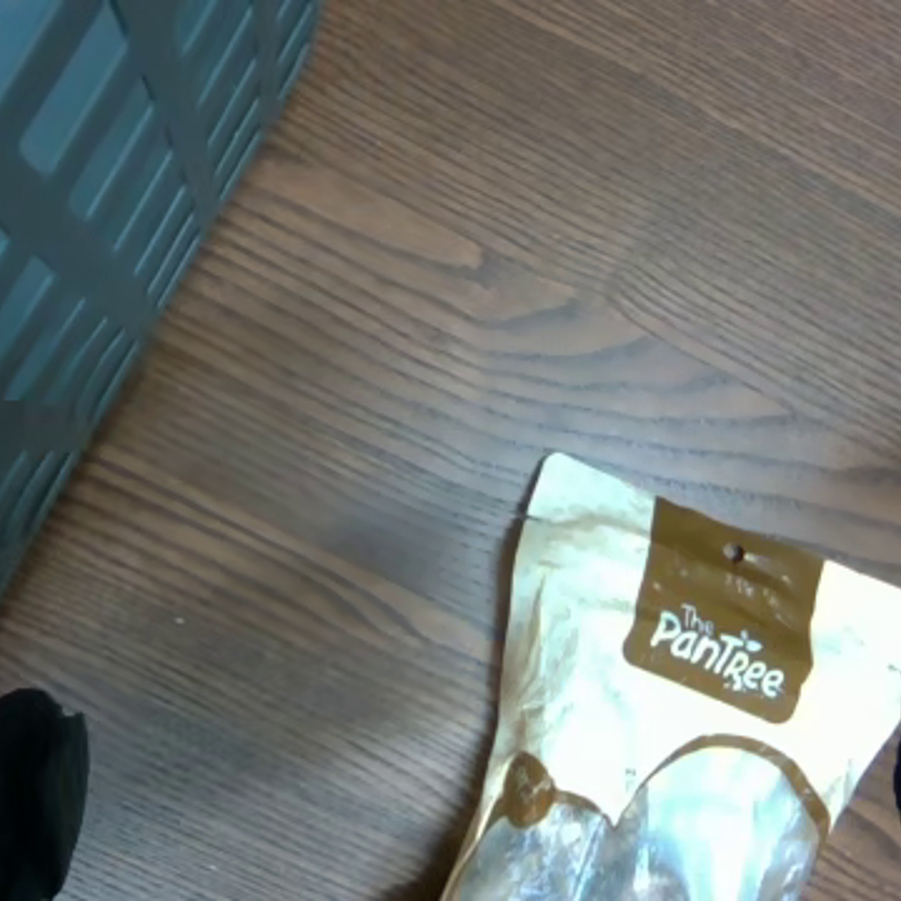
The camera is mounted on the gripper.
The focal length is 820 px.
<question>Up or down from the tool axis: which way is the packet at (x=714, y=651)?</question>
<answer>down</answer>
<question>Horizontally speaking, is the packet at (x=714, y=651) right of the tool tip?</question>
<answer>yep</answer>
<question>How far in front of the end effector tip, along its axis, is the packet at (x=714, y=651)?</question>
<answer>6 inches</answer>
